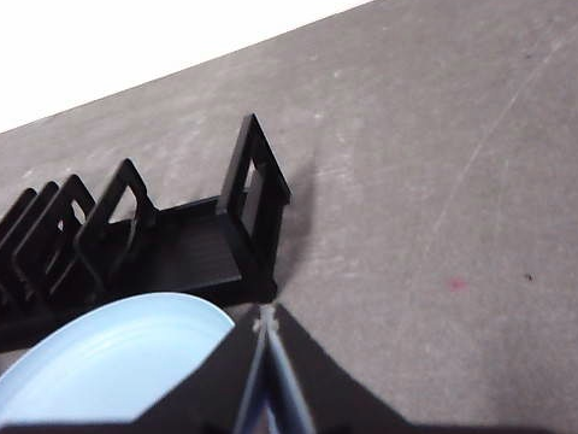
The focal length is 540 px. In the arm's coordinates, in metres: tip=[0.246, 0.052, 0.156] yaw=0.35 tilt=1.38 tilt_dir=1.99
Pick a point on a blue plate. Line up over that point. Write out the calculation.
Blue plate: pixel (102, 365)
Going straight down, the gripper lands: below the image
Gap right in the image ≈ -0.147 m
Gap up in the image ≈ 0.129 m
Image right, in the arm's axes = (cos(yaw), sin(yaw)) = (cos(0.35), sin(0.35)) = (0.939, 0.343)
Image up, in the arm's axes = (-sin(yaw), cos(yaw)) = (-0.343, 0.939)
Move = gap right · image right + gap up · image up = -0.147 · (0.939, 0.343) + 0.129 · (-0.343, 0.939) = (-0.182, 0.071) m
Goal = tip + move = (0.246, 0.052) + (-0.182, 0.071) = (0.064, 0.123) m
Distance to move = √((-0.182)² + 0.071²) = 0.195 m
Lined up before moving (within 0.02 m)? 0.195 ≥ 0.02, so no
